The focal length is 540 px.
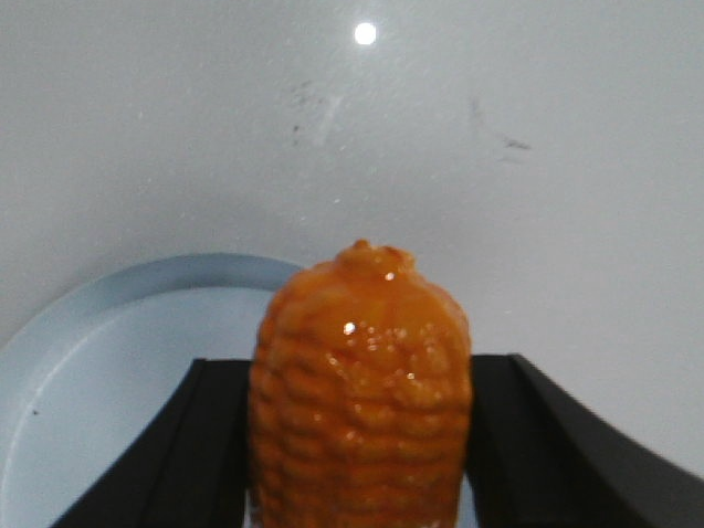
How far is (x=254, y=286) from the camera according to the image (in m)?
0.203

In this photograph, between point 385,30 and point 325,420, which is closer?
point 325,420

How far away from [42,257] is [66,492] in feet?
0.277

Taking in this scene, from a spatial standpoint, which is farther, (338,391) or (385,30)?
(385,30)

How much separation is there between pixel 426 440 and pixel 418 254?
0.401ft

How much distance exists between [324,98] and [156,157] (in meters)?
0.068

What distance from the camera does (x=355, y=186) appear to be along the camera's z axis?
21.0 cm

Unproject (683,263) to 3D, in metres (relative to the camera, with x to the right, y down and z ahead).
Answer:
(0.130, 0.000, 0.216)

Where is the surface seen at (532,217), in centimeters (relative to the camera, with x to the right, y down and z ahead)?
(7.0, -1.8, 21.4)

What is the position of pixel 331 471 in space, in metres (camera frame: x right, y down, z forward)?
(-0.003, 0.034, 0.090)

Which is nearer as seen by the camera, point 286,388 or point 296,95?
point 286,388

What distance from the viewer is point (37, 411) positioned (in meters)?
0.197

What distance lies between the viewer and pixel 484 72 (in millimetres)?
217

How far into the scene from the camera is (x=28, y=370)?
195 millimetres

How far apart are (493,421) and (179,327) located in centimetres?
13.8

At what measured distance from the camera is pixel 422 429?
92mm

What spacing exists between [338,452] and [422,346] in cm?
2.2

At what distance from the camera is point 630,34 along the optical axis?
0.731ft

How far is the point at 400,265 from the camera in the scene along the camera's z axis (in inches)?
3.96

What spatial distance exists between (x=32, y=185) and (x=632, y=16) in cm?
24.6

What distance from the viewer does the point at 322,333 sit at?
3.60 inches
